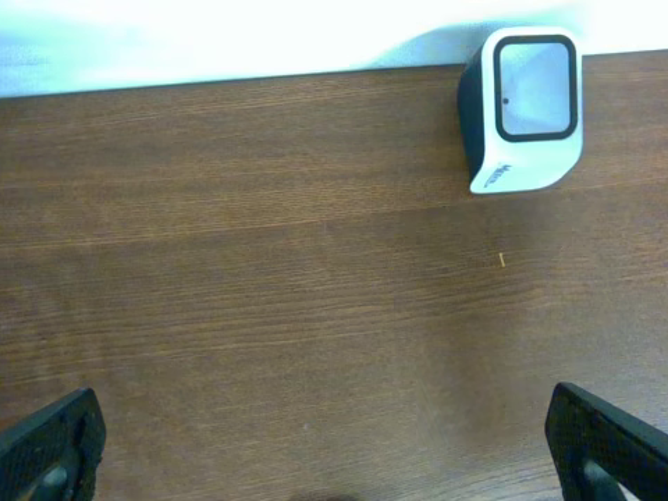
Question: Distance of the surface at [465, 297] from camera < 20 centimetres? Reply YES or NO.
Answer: NO.

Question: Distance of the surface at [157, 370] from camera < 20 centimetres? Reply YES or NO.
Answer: NO.

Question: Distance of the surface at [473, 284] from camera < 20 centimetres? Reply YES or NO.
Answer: NO.

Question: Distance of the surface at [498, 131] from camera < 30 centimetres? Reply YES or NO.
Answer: NO.

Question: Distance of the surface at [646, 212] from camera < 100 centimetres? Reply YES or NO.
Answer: YES.

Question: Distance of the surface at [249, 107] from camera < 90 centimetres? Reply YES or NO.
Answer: YES.

